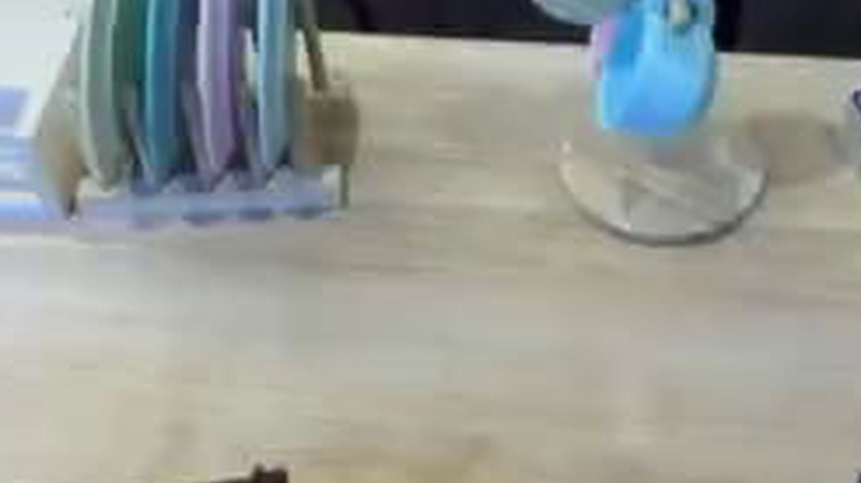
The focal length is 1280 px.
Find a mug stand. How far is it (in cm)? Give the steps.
Pixel: (659, 190)
Opposite edges: (570, 193), (765, 176)
Size in pixels = √((765 - 570)² + (193 - 176)²) = 196 px
Physical size ≈ 9.7 cm
Distance = focal length × physical size / size in pixels = 1280 × 9.7 / 196 = 63.3 cm
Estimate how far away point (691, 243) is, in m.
0.616
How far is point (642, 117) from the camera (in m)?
0.545
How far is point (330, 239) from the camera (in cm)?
61.9
